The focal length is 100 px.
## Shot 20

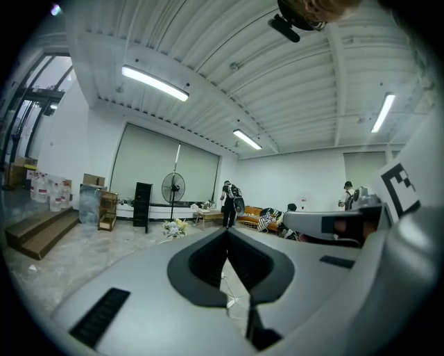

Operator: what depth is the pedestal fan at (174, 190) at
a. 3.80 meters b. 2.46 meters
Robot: b.
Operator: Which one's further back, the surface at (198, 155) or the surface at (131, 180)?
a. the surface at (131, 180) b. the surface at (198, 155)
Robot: b.
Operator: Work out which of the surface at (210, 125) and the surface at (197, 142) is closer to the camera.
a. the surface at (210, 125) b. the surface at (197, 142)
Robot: a.
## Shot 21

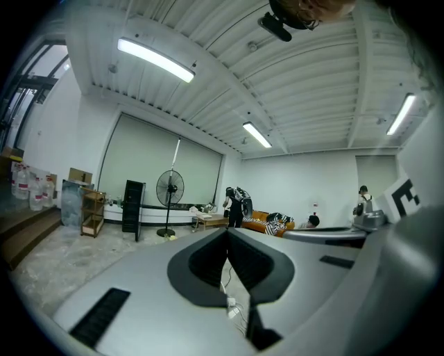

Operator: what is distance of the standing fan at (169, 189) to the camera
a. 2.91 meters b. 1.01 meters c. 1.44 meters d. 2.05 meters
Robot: d.
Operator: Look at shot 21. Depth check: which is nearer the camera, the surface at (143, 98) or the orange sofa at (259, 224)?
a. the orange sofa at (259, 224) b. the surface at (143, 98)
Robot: b.
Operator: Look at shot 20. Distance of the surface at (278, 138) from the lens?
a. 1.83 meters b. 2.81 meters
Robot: b.
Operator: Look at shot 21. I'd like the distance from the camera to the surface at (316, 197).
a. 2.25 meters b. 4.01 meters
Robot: a.
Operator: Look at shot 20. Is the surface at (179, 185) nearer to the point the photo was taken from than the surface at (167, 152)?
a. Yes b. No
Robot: a.
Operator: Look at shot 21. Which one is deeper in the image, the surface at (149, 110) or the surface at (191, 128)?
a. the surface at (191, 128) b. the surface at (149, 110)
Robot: a.
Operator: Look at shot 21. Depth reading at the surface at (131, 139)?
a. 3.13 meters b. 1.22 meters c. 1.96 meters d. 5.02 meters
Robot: c.
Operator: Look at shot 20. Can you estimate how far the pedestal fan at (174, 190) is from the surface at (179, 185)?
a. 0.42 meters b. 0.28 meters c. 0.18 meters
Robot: c.
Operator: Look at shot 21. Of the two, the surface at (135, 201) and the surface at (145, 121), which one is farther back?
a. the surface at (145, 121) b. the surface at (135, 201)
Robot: a.
